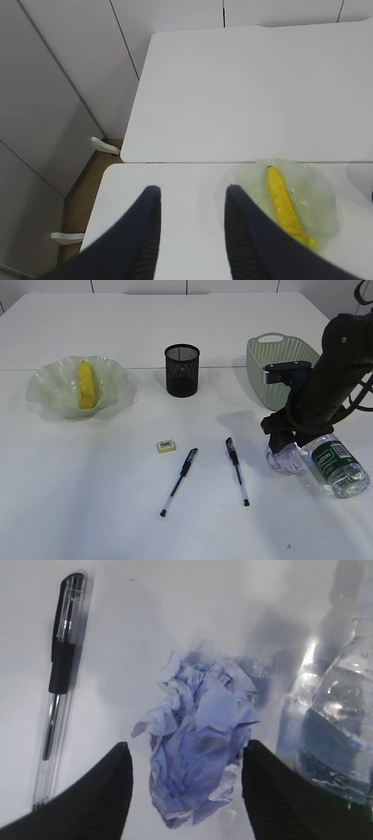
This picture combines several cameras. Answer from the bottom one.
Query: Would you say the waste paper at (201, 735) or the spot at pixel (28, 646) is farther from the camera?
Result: That would be the spot at pixel (28, 646).
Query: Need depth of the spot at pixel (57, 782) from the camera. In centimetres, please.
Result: Somewhere near 18.6 cm.
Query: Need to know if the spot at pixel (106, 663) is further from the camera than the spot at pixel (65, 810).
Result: Yes
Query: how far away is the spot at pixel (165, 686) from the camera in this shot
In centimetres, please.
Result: Looks like 15.8 cm.
